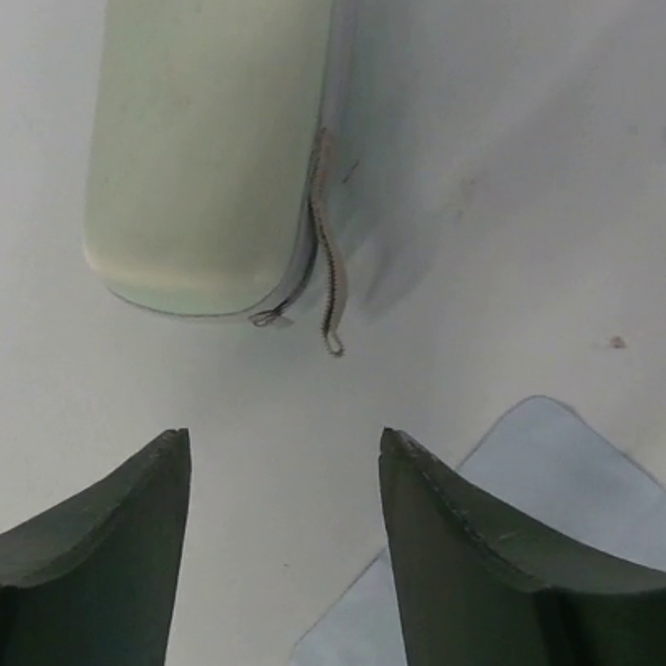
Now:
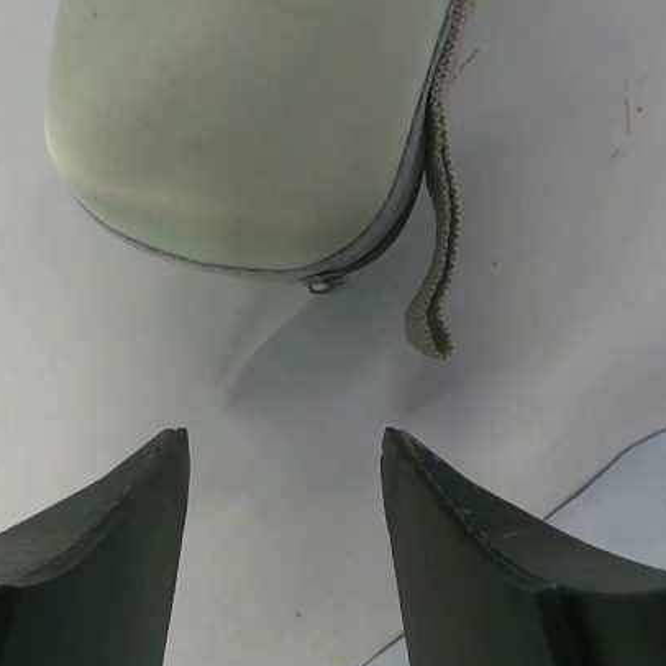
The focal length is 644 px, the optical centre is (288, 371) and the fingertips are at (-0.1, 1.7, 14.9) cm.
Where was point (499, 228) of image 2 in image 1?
[383, 272]
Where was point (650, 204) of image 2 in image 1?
[488, 244]
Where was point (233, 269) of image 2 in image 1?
[203, 317]
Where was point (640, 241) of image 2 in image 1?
[485, 270]
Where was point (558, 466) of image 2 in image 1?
[454, 431]
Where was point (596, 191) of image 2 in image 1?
[449, 239]
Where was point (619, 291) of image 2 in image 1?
[475, 305]
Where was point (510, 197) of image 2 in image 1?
[389, 250]
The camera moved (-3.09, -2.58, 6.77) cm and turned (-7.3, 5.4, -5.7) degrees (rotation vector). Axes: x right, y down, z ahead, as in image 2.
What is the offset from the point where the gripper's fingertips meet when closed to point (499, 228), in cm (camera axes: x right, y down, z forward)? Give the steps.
Same point in image 1: (383, 272)
Lens distortion: small
With the camera's turn undone = (383, 272) rotated by (7.3, -5.4, 5.7) degrees = (337, 195)
Parallax in x = 337 - 499 = -162 px
Pixels from centre = 337 - 288 = 49 px
Depth = (focal length * move right - pixels from centre * move ahead) / parallax = (644 * (-3.09) - 49 * 6.77) / (-162) = (-1989.96 - 331.73) / (-162) = -2321.69 / (-162) = 14.3 cm
Right of the camera = (x - centre x) * depth / focal length = (499 - 288) * 14.3 / 644 = 4.7 cm
Down from the camera = (y - centre y) * depth / focal length = (228 - 371) * 14.3 / 644 = -3.2 cm
Offset = (right, down, depth) - fingertips = (4.7, -3.2, 14.3) - (-0.1, 1.7, 14.9) = (4.8, -4.9, -0.6) cm
Would closing now pinch that exact spot? no
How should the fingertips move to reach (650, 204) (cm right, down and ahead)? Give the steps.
Same point in image 1: (488, 244)
Lens distortion: small
With the camera's turn undone = (488, 244) rotated by (7.3, -5.4, 5.7) degrees = (444, 179)
Parallax in x = 444 - 650 = -206 px
Pixels from centre = 444 - 288 = 156 px
Depth = (focal length * move right - pixels from centre * move ahead) / parallax = (644 * (-3.09) - 156 * 6.77) / (-206) = (-1989.96 - 1056.12) / (-206) = -3046.08 / (-206) = 14.8 cm
Right of the camera = (x - centre x) * depth / focal length = (650 - 288) * 14.8 / 644 = 8.3 cm
Down from the camera = (y - centre y) * depth / focal length = (204 - 371) * 14.8 / 644 = -3.8 cm
Offset = (right, down, depth) - fingertips = (8.3, -3.8, 14.8) - (-0.1, 1.7, 14.9) = (8.4, -5.5, -0.1) cm
Would closing now pinch that exact spot? no
